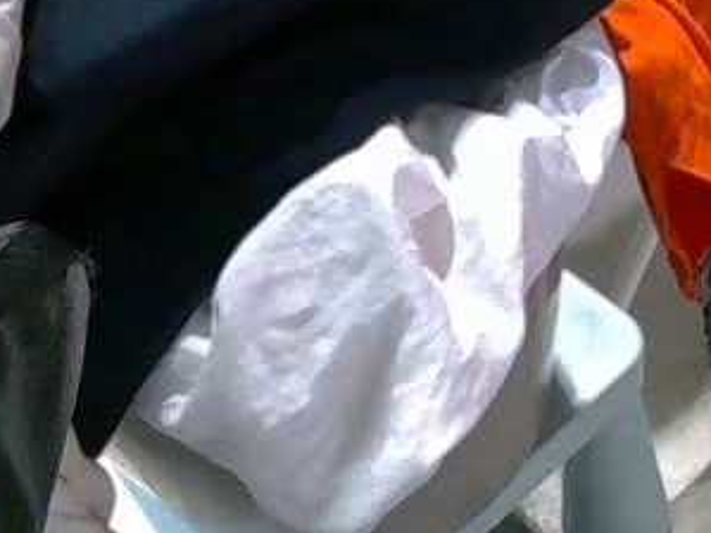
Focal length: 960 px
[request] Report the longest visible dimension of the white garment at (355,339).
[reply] About 16.4 cm.
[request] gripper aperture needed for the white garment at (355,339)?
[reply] Best guess: 6.9 cm.
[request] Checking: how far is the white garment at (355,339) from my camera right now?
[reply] It's about 22.5 cm away.
